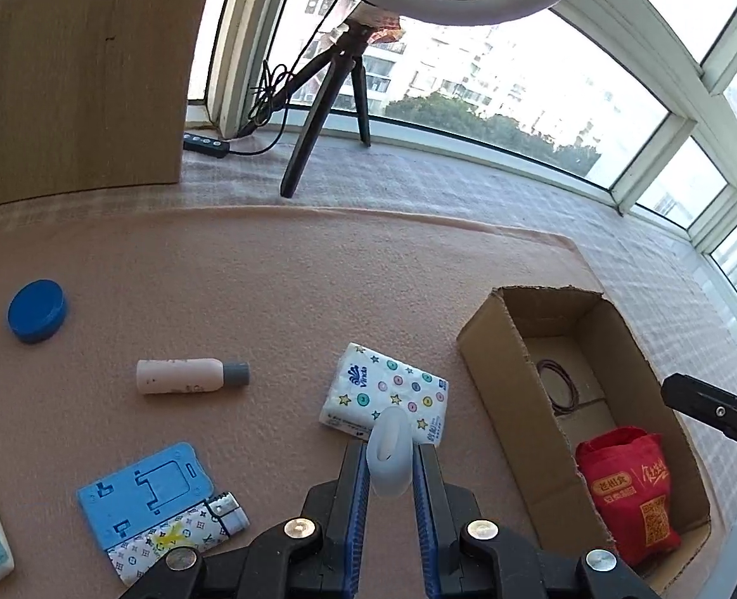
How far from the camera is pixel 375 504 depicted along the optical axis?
0.698 ft

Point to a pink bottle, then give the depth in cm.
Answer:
(192, 375), 21.4 cm

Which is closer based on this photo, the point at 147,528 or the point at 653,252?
the point at 147,528

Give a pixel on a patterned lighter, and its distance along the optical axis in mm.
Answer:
(179, 536), 156 mm

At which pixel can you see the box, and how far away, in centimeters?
(488, 373), 28.0 centimeters

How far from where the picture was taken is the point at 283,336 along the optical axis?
0.273m

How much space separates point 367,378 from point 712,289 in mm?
1294

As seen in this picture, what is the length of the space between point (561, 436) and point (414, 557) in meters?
0.118

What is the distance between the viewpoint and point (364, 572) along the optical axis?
181 mm

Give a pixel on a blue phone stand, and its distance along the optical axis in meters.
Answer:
(147, 491), 0.169 meters

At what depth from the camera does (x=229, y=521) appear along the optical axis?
17.1 centimetres

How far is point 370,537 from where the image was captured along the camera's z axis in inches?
7.78

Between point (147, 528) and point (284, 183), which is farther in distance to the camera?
point (284, 183)

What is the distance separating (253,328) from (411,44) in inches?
18.42

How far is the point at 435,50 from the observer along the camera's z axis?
49.6 cm

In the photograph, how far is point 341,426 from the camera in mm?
231

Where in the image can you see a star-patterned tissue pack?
(384, 394)

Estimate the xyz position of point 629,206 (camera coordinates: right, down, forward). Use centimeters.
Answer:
(66.0, -26.2, 82.5)

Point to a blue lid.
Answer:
(36, 311)

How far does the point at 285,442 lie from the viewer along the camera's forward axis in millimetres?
222

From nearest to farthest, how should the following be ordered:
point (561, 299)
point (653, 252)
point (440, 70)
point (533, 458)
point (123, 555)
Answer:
point (123, 555) < point (533, 458) < point (561, 299) < point (440, 70) < point (653, 252)

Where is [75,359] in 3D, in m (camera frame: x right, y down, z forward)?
(-0.197, 0.032, 0.206)

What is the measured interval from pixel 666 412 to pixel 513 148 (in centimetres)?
56.7
